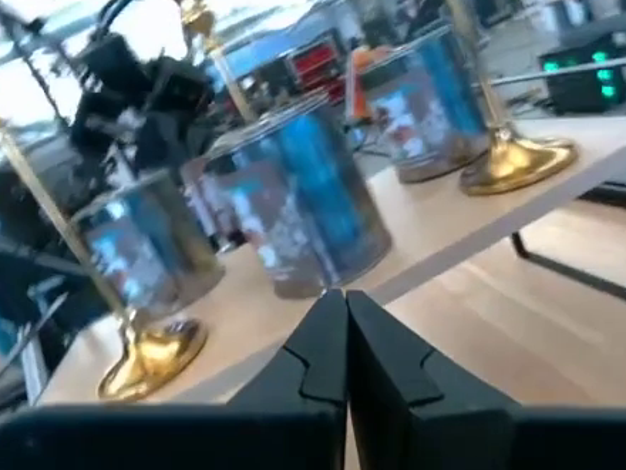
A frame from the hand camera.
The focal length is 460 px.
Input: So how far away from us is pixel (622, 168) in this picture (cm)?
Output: 23.2 cm, roughly.
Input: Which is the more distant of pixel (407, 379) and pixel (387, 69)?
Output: Pixel (387, 69) lies farther out.
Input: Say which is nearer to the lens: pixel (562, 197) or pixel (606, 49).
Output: Pixel (562, 197) is in front.
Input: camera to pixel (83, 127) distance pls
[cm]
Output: 44.5 cm.
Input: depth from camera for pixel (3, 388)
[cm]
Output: Approximately 76.3 cm.
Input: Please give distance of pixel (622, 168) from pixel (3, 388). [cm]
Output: I'd say 90.6 cm.
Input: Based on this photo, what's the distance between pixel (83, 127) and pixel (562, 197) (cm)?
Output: Close to 41.8 cm.
